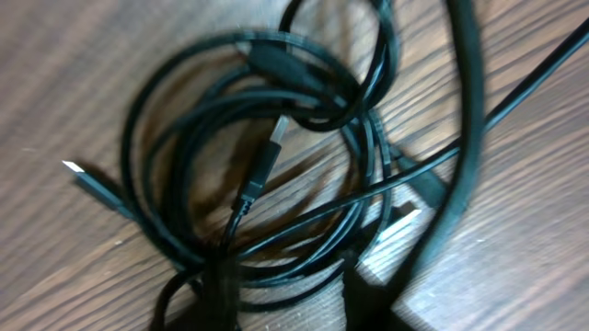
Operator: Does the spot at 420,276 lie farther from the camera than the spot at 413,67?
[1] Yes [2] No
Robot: [1] Yes
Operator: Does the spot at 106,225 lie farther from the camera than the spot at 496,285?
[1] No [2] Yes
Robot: [1] No
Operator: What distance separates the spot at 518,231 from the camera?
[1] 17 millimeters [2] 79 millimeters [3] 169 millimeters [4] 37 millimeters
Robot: [3] 169 millimeters
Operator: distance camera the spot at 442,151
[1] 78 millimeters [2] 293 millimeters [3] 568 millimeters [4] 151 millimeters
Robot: [4] 151 millimeters
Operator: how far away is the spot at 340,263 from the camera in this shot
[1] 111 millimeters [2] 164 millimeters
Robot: [2] 164 millimeters
